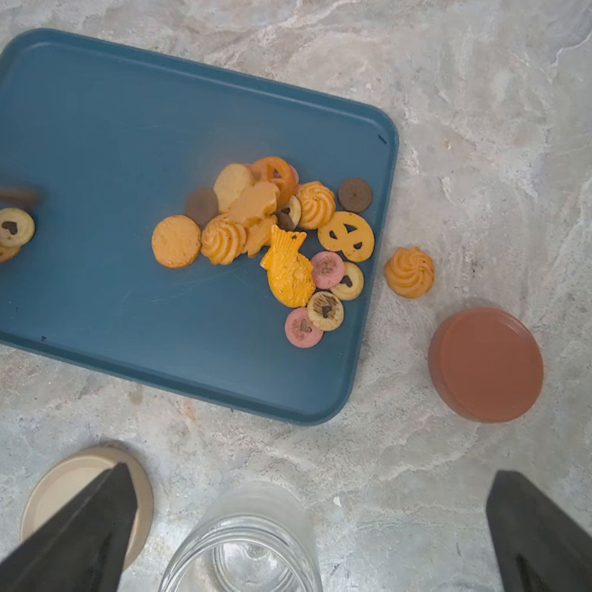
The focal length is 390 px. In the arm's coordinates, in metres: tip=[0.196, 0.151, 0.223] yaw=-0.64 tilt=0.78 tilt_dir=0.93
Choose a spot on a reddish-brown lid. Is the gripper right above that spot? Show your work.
Reddish-brown lid: at (485, 365)
Where the gripper would land: (311, 431)
Offset right in the picture: about 0.135 m
Offset up in the picture: about 0.045 m
Picture right, in the arm's axes = (cos(yaw), sin(yaw)) = (cos(-0.64), sin(-0.64)) = (0.802, -0.597)
Picture up, in the arm's axes = (-sin(yaw), cos(yaw)) = (0.597, 0.802)
Move = offset right * picture right + offset up * picture up = 0.135 * (0.802, -0.597) + 0.045 * (0.597, 0.802) = (0.135, -0.045) m
Goal = tip + move = (0.196, 0.151) + (0.135, -0.045) = (0.331, 0.106) m
Distance to move = sqrt(0.135^2 + (-0.045)^2) = 0.142 m
Lined up (within 0.02 m)? 0.142 >= 0.02, so no
